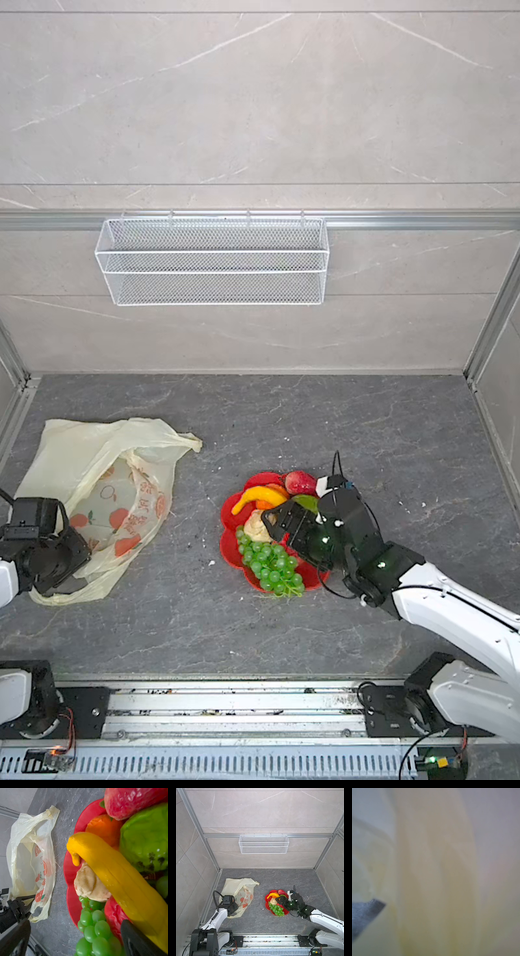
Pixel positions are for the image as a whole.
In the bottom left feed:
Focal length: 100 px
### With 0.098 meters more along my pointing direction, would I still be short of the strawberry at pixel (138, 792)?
No.

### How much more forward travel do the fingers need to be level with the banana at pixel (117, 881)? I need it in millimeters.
Around 13 millimeters forward.

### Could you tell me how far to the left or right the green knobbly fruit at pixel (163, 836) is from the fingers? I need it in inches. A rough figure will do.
Maybe 3 inches right.

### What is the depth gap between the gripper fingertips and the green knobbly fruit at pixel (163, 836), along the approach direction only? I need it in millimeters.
Close to 25 millimeters.

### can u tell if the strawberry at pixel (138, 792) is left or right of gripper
Right.

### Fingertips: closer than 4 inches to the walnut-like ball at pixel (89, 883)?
Yes.

